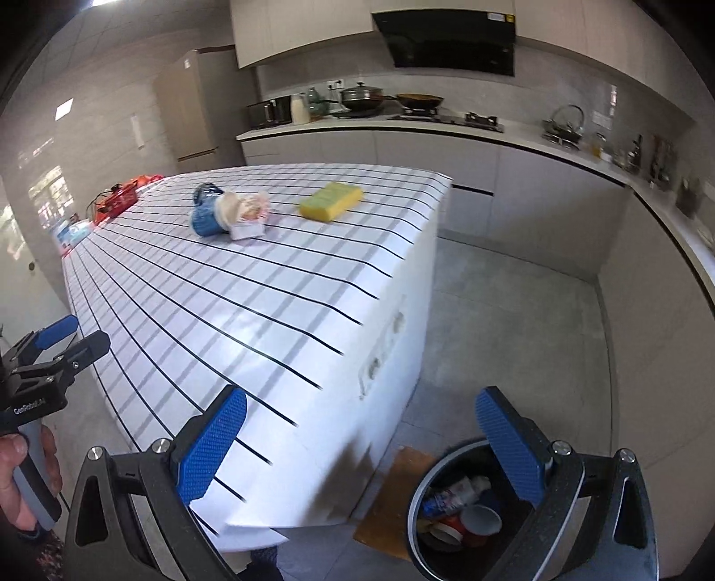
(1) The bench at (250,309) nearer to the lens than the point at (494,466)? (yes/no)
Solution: Yes
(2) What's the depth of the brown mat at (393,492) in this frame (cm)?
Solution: 49.6 cm
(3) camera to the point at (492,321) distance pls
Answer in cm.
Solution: 128.6 cm
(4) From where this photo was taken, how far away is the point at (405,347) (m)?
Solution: 0.628 m
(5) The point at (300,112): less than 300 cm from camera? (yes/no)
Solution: Yes
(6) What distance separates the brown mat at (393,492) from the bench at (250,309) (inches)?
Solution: 19.4 in
